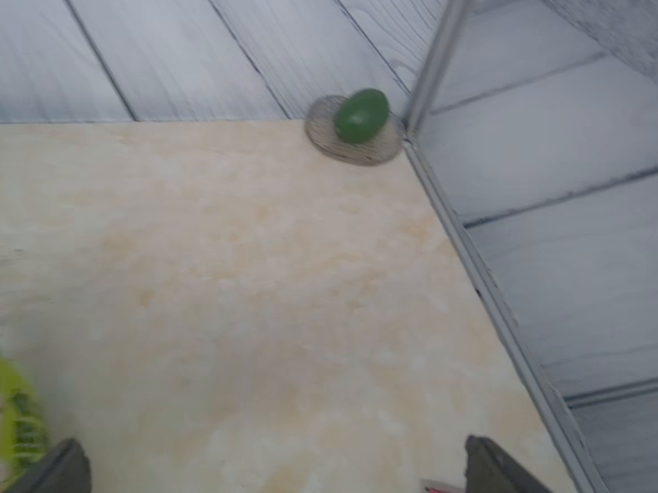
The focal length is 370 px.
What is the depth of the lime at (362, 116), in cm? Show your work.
Physical size ~ 6.1 cm
Edge pixels: (345, 100), (378, 132)
Apparent size = sqrt((378 - 345)**2 + (132 - 100)**2) = 46 px
Depth = focal length * physical size / apparent size = 370 * 6.1 / 46 = 49.1 cm
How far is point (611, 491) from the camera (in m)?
0.320
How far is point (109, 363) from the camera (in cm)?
32.4
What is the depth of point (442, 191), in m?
0.493
